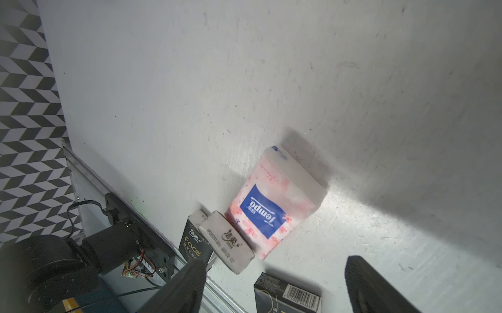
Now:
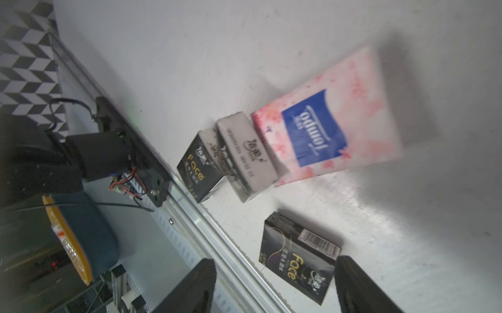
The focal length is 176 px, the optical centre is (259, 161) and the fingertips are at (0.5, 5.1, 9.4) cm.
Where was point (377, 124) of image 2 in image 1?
[292, 193]
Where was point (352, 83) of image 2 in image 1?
[266, 175]
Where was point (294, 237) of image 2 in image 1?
[279, 295]
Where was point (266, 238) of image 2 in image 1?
[258, 301]
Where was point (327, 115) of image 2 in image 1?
[264, 199]
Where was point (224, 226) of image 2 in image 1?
[227, 290]
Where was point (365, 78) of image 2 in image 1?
[271, 170]
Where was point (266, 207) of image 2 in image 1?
[256, 269]
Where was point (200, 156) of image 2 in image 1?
[193, 236]
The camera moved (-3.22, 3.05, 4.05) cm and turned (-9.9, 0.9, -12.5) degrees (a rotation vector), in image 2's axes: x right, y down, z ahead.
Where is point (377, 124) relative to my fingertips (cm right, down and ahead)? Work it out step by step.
Match in image 1: (292, 193)
Lens distortion: small
With the camera's turn undone = (292, 193) rotated by (9.9, -0.9, 12.5) degrees = (284, 168)
Disparity in x = 284 - 377 = -93 px
Pixels from centre = 284 - 259 = 25 px
Depth = (focal length · move right - pixels from centre · move ahead) / disparity = (176 · (-3.22) - 25 · 4.05) / (-93) = (-566.72 - 101.25) / (-93) = -667.97 / (-93) = 7.2 cm
Right of the camera = (x - centre x) · depth / focal length = (377 - 259) · 7.2 / 176 = 4.8 cm
Down from the camera = (y - centre y) · depth / focal length = (124 - 161) · 7.2 / 176 = -1.5 cm
From the fingertips = (right, down, depth) - fingertips = (4.8, -1.5, 7.2) - (0.5, 5.1, 9.4) = (4.3, -6.6, -2.2) cm
Between the fingers? no
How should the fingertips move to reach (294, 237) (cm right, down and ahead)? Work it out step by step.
Match in image 1: (279, 295)
Lens distortion: small
With the camera's turn undone = (279, 295) rotated by (9.9, -0.9, 12.5) degrees = (251, 253)
Disparity in x = 251 - 294 = -43 px
Pixels from centre = 251 - 259 = -8 px
Depth = (focal length · move right - pixels from centre · move ahead) / disparity = (176 · (-3.22) - (-8) · 4.05) / (-43) = (-566.72 - (-32.4)) / (-43) = -534.32 / (-43) = 12.4 cm
Right of the camera ≈ 2.4 cm
Down from the camera ≈ 5.0 cm
From the fingertips = (right, down, depth) - fingertips = (2.4, 5.0, 12.4) - (0.5, 5.1, 9.4) = (1.9, -0.1, 3.0) cm
Between the fingers? no
